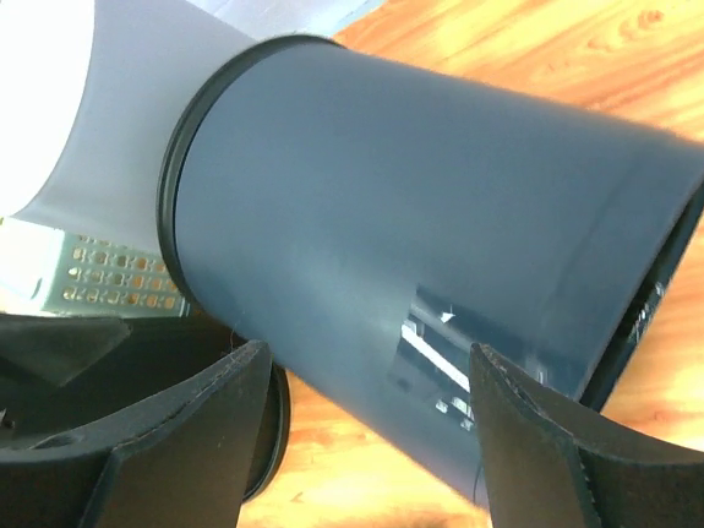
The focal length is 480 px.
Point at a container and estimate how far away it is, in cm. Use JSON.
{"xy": [416, 245], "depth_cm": 20.8}
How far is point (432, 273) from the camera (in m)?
0.202
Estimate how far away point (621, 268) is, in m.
0.172
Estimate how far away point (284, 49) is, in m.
0.297
